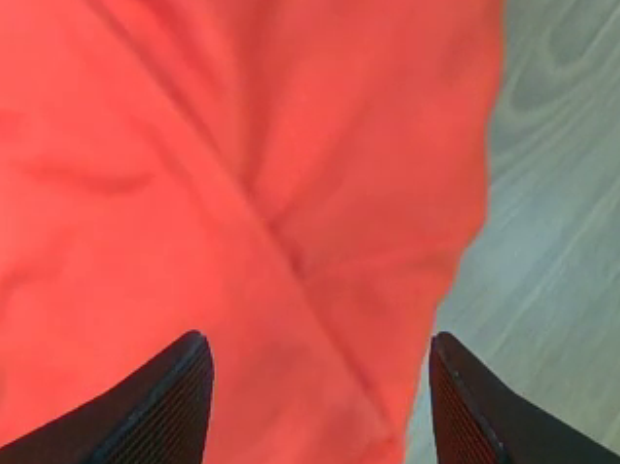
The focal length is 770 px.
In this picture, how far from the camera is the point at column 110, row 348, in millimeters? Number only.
222
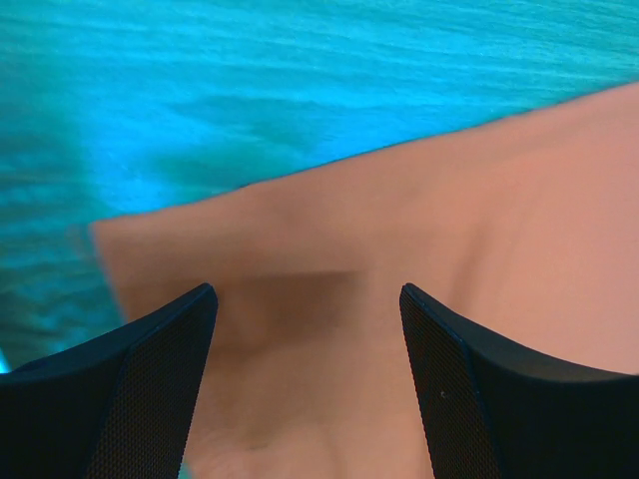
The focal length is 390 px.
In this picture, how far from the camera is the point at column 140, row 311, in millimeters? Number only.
152
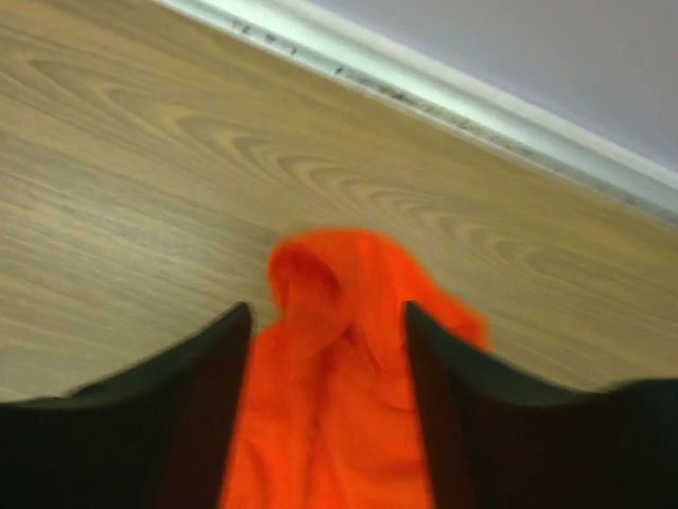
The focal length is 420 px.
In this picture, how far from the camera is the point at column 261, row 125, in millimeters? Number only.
263
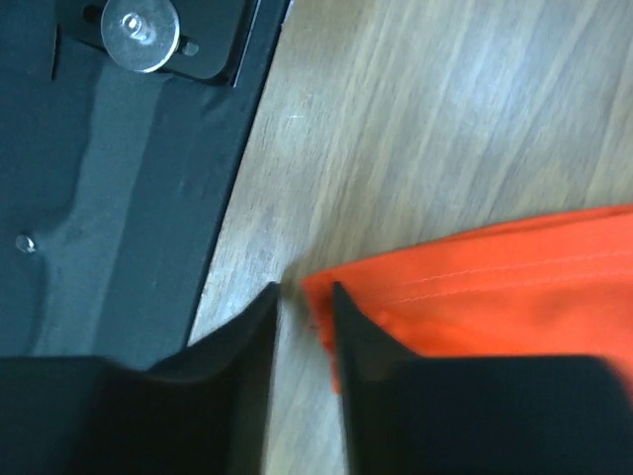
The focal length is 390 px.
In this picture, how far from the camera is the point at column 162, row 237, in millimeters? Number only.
157
